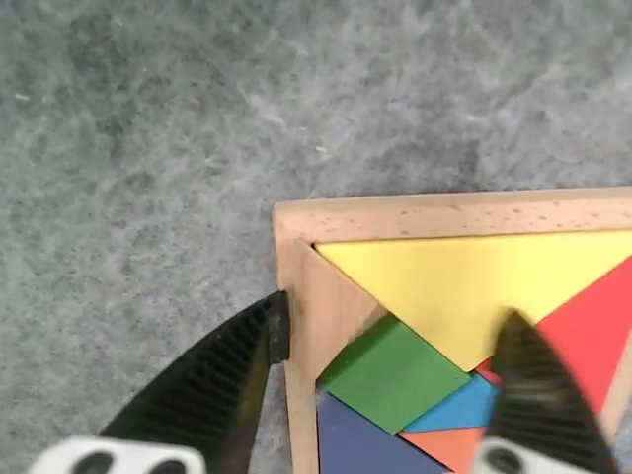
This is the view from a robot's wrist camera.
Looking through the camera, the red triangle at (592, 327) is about 150 mm away.
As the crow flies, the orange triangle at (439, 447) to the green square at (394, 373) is 42 mm.
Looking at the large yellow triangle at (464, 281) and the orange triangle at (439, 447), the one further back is the orange triangle.
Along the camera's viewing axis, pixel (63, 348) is 147 mm out.
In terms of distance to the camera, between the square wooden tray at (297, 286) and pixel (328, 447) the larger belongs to pixel (328, 447).
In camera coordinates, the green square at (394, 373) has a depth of 147 mm.
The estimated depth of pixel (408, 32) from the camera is 118 mm.
